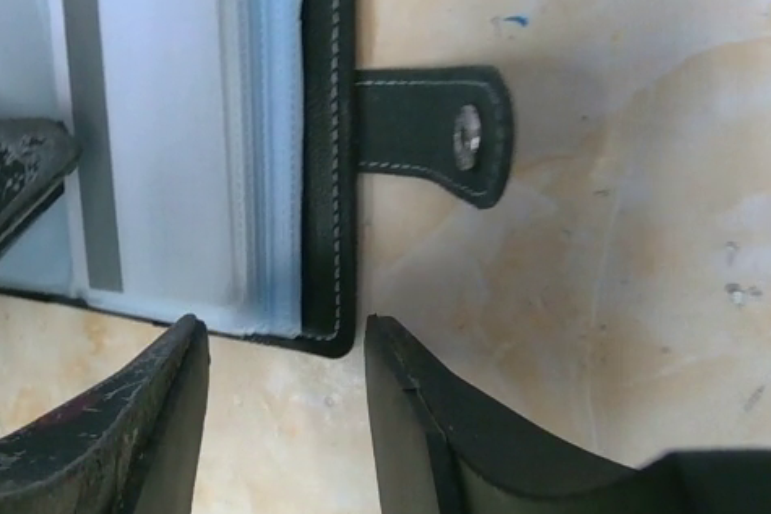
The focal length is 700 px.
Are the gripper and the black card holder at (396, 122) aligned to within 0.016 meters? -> Nope
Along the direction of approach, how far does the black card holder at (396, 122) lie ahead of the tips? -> Roughly 0.029 meters
